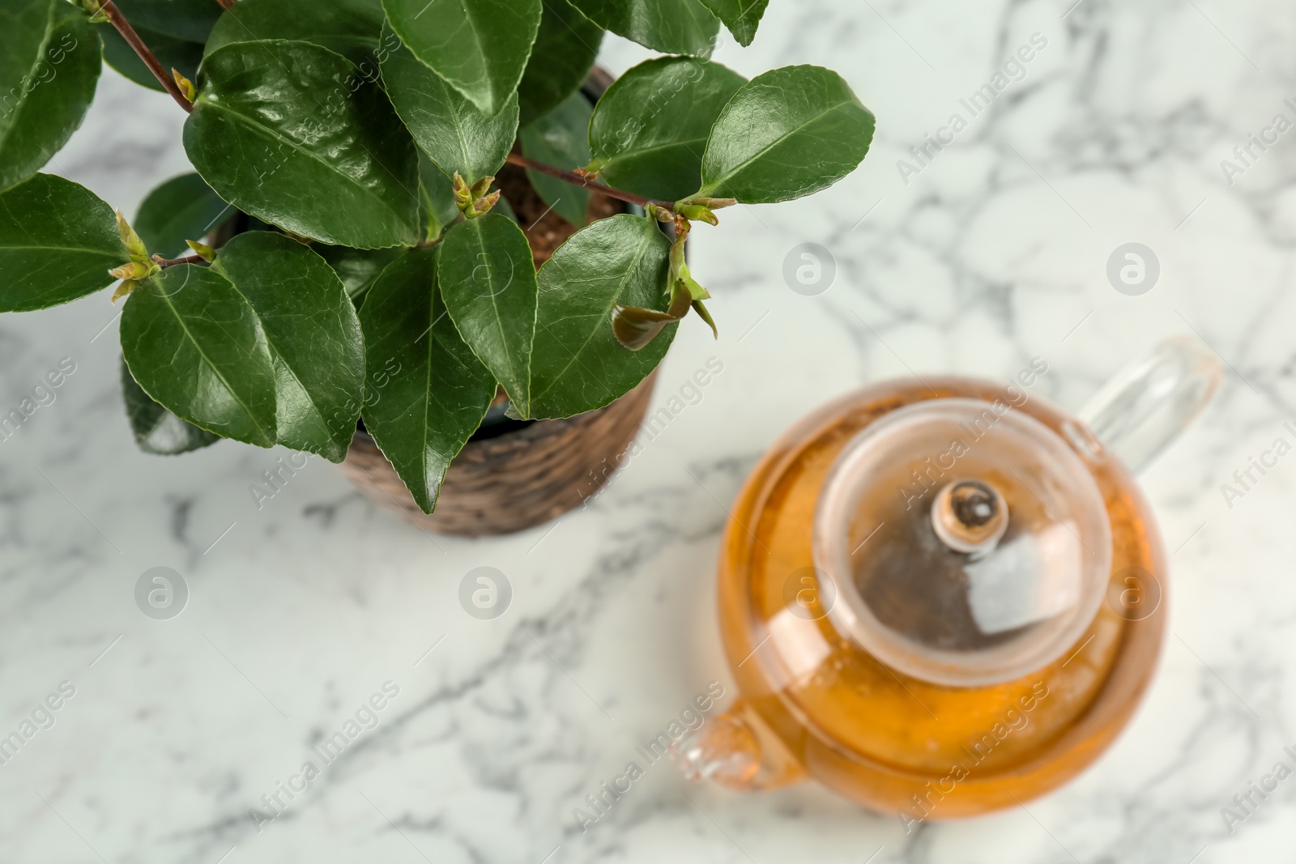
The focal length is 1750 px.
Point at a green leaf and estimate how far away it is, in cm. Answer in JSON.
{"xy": [420, 376], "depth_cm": 41.4}
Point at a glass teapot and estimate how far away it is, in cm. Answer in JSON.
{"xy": [948, 591], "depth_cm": 51.3}
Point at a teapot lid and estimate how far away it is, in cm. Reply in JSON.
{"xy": [962, 542], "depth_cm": 50.8}
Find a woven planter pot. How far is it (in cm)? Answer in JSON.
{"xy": [513, 457], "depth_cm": 49.8}
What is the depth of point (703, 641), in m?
0.626
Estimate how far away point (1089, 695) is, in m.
0.547
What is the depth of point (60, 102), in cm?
37.7
